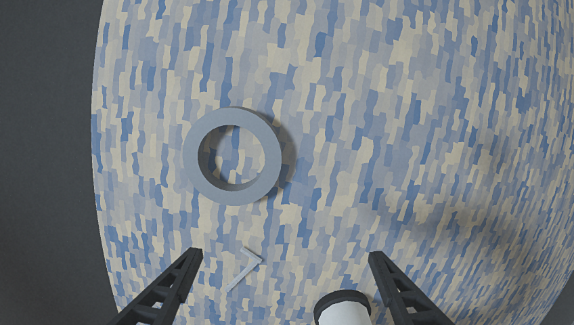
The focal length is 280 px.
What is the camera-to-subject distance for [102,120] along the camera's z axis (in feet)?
1.012

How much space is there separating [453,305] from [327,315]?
0.854ft

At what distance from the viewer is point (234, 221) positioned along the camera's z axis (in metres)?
0.347

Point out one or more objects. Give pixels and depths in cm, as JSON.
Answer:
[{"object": "hex key", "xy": [246, 270], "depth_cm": 36.1}]

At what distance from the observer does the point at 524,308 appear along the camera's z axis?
1.414ft

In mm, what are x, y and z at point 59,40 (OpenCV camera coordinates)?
(-1241, -666, 1048)

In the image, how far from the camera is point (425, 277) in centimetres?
38.0

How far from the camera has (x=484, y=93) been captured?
11.84 inches

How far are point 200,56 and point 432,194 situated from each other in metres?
0.343

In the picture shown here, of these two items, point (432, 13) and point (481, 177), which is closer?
point (432, 13)

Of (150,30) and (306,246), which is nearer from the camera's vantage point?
(150,30)

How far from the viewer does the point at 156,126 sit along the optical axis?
1.024 ft

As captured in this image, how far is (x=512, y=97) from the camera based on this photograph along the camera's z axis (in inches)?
11.84

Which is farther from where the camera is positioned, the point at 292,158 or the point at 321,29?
the point at 292,158

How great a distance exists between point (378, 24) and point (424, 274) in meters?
0.367

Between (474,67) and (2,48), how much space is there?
2.334 meters

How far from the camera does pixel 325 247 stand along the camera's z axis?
35.9 centimetres

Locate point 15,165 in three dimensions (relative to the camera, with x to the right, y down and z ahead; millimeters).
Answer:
(-1847, 21, 1241)
